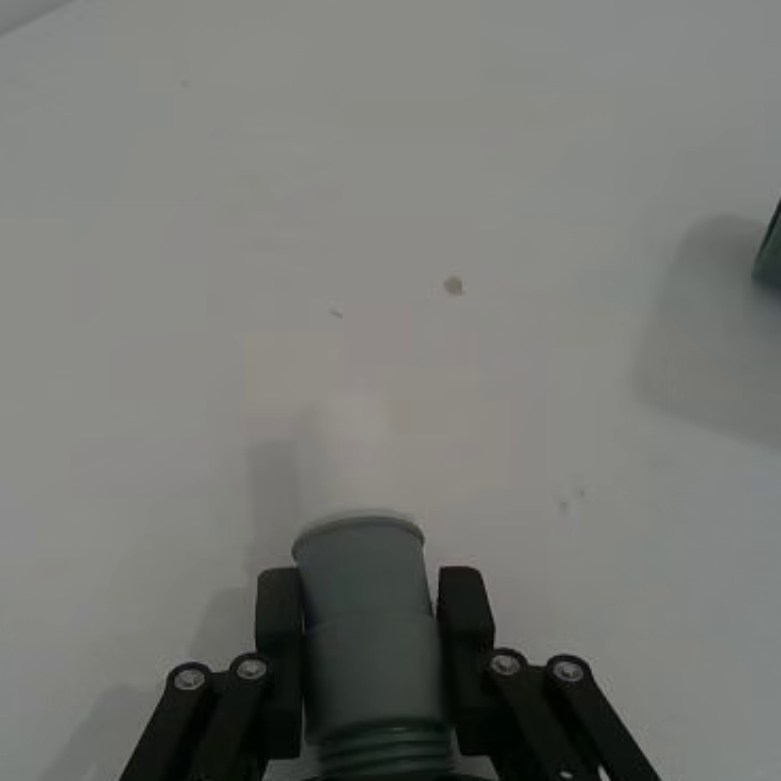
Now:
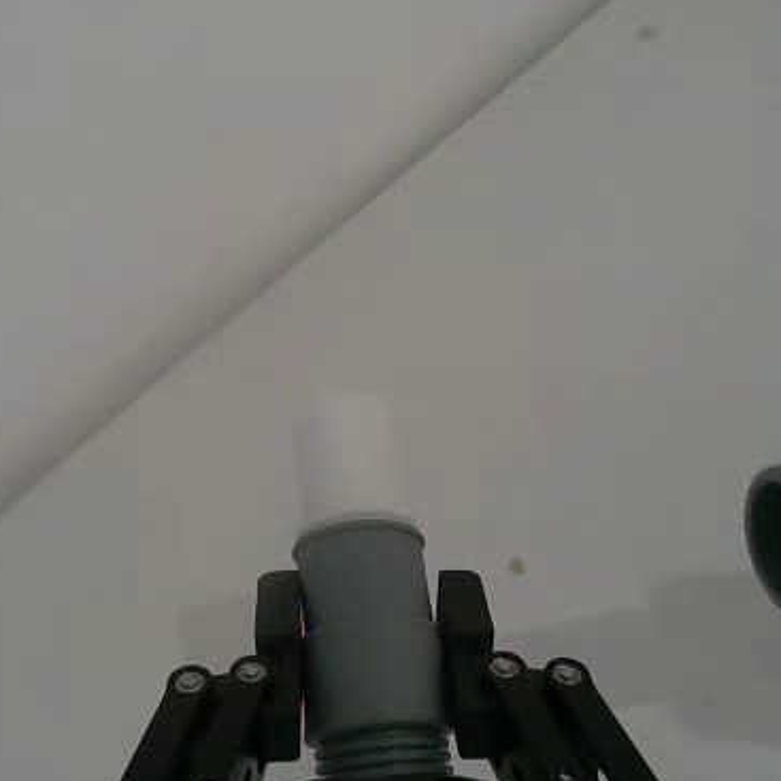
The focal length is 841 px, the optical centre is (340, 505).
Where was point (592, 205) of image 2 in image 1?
out of view
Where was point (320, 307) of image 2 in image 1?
out of view
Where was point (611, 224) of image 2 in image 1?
out of view
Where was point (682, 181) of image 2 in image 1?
out of view
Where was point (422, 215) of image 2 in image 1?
out of view
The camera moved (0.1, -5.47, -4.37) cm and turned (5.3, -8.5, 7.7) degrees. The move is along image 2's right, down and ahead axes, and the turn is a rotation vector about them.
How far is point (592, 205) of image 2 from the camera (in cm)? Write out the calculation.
In image 1: out of view, so can't triangulate
Depth ≈ 28.5 cm
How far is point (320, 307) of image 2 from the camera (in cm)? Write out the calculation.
In image 1: out of view, so can't triangulate
Depth ≈ 27.3 cm
